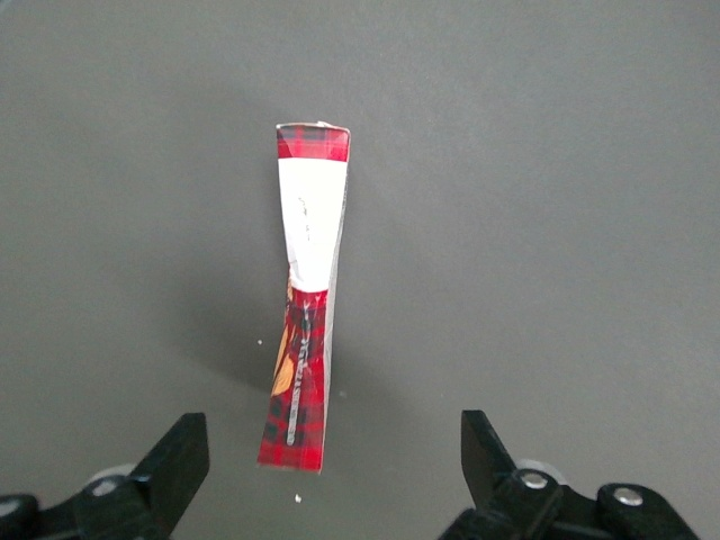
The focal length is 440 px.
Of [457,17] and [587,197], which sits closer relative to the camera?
[457,17]

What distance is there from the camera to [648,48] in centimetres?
33.3

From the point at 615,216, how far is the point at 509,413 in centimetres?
18.9

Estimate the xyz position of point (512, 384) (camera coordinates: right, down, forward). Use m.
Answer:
(0.130, 0.094, 0.379)

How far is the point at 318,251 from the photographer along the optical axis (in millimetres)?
253

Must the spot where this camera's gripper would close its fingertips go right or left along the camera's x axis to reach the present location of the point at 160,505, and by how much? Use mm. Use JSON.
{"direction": "left", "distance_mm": 42}

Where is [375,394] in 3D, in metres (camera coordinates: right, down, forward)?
(0.010, 0.103, 0.381)

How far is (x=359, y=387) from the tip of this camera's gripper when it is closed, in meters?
0.22

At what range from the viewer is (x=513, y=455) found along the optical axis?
0.39 metres

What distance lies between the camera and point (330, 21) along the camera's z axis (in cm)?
32.8

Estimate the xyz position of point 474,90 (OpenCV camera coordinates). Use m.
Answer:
(0.086, -0.144, 0.337)

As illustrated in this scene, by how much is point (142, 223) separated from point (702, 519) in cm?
56.2

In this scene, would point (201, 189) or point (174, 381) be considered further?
point (174, 381)

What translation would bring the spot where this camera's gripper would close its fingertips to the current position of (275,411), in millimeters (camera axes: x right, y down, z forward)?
(-43, 33, 110)

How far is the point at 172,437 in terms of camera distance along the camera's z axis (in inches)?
5.09

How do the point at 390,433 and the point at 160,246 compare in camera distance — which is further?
the point at 390,433

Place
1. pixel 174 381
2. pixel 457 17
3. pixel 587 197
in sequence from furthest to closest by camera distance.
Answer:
1. pixel 174 381
2. pixel 587 197
3. pixel 457 17

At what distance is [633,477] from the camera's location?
1.294 feet

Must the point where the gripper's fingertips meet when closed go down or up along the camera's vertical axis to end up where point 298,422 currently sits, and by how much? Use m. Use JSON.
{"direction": "down", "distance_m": 0.039}

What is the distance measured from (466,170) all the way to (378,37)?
0.12 meters

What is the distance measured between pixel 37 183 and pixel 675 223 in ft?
1.70

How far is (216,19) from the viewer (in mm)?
328

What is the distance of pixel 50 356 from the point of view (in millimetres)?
374

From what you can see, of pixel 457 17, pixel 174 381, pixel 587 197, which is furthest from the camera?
pixel 174 381

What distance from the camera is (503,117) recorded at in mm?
340

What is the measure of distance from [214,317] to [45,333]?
0.480 ft

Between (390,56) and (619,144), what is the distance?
19.4cm
